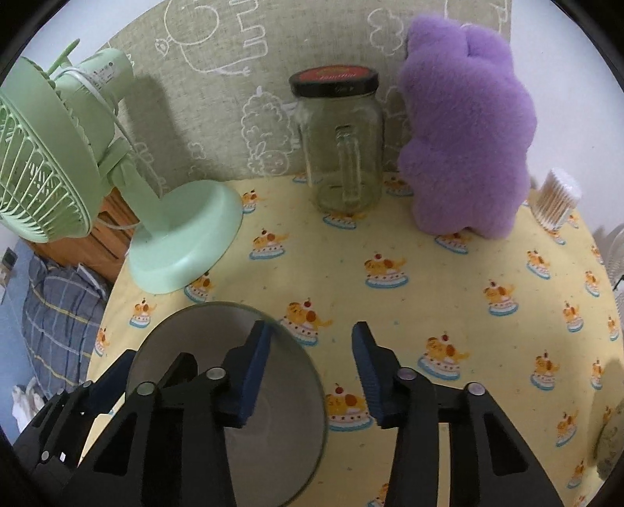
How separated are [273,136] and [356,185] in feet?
0.439

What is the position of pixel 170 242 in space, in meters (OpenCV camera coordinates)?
(-0.158, -0.028, 0.238)

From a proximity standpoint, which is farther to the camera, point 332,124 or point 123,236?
point 123,236

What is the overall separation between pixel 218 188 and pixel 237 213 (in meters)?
0.049

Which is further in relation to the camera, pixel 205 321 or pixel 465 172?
pixel 465 172

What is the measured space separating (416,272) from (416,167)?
9.1 cm

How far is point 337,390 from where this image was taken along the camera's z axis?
157mm

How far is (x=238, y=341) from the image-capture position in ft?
0.411

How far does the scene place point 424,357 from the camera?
0.520 feet

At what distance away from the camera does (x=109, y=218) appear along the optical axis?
349 millimetres

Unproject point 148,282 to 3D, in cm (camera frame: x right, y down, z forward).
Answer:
(-18.4, 1.7, 22.9)

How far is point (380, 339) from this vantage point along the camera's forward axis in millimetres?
172

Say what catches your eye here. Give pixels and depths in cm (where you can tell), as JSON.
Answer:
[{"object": "purple plush toy", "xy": [464, 125], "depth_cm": 13.2}, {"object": "cotton swab tub", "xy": [558, 203]}, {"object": "lidded glass jar mug", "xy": [339, 144]}]

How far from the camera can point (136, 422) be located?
4.8 centimetres

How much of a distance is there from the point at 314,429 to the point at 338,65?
10.29 inches

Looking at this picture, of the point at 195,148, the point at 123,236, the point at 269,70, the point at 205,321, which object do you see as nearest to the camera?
the point at 205,321

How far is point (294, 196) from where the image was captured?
0.270 meters

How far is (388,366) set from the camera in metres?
0.081
